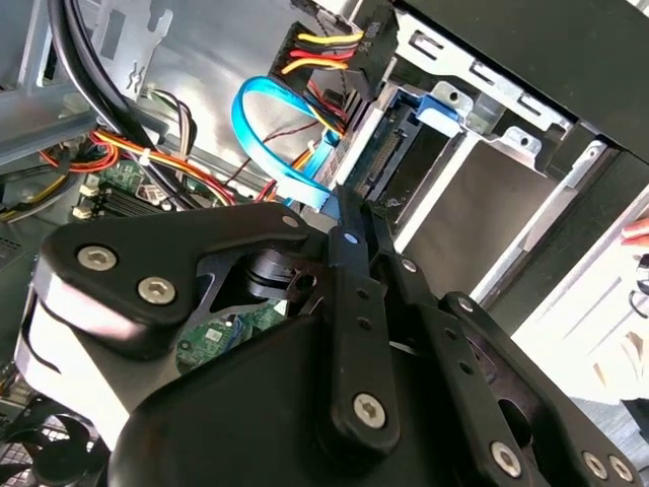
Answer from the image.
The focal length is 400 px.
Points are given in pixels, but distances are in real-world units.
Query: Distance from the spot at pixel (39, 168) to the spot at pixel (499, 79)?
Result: 0.308 m
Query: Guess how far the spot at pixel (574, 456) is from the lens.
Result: 0.076 m
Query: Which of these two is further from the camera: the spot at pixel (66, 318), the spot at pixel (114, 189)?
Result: the spot at pixel (114, 189)
